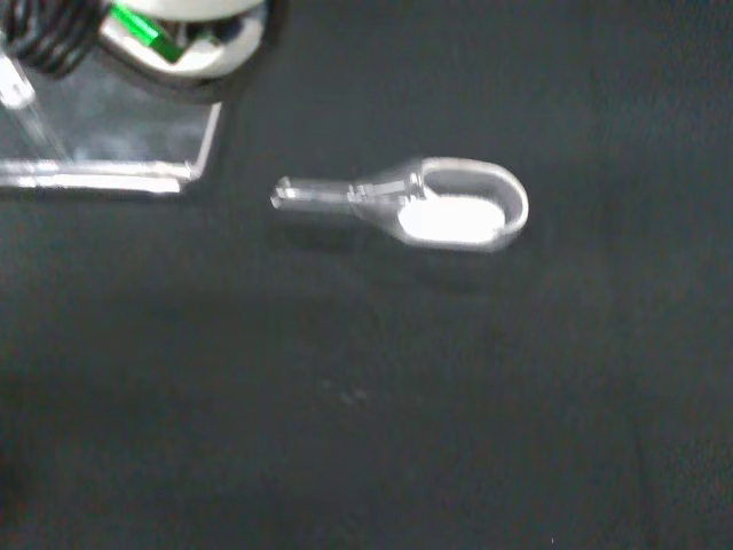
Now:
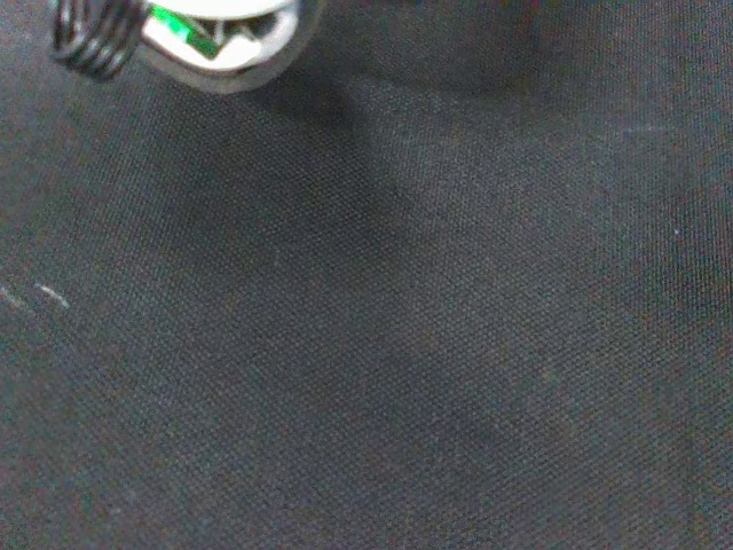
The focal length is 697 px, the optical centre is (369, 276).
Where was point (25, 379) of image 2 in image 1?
[361, 427]
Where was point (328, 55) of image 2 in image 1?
[456, 271]
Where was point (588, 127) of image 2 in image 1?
[582, 290]
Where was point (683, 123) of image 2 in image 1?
[628, 283]
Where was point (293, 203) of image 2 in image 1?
[454, 341]
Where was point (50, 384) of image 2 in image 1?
[371, 428]
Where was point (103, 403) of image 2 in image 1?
[394, 433]
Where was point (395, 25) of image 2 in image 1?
[485, 252]
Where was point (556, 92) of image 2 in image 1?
[565, 275]
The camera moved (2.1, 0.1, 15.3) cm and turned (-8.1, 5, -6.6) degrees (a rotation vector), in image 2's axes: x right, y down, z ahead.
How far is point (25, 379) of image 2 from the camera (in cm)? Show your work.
Same point in image 1: (361, 427)
Lens distortion: small
With the camera's turn undone = (361, 427) rotated by (8.1, -5, 6.6) degrees = (289, 322)
Parallax in x = 289 - 25 = 264 px
Pixels from centre = 289 - 369 = -80 px
Depth = (focal length * move right - pixels from centre * move ahead) / parallax = (697 * 2.1 - (-80) * 15.3) / 264 = (1463.7 - (-1224)) / 264 = 2687.7 / 264 = 10.2 cm
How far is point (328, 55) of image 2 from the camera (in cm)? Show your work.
Same point in image 1: (456, 271)
Lens distortion: small
With the camera's turn undone = (456, 271) rotated by (8.1, -5, 6.6) degrees = (401, 179)
Parallax in y = 179 - 55 = 124 px
Pixels from centre = 179 - 276 = -97 px
Depth = (focal length * move down - pixels from centre * move ahead) / parallax = (697 * 0.1 - (-97) * 15.3) / 124 = (69.7 - (-1484.1)) / 124 = 1553.8 / 124 = 12.5 cm
